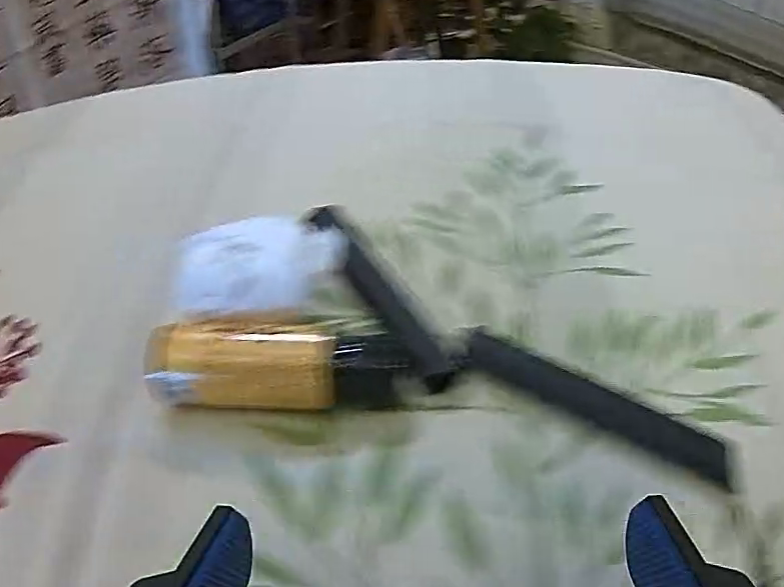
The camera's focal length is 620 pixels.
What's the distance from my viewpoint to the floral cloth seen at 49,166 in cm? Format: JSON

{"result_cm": 27.6}

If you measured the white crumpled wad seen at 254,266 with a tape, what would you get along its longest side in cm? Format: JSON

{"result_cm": 5.2}

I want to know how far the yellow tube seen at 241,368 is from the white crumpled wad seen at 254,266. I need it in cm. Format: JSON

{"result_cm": 3.0}

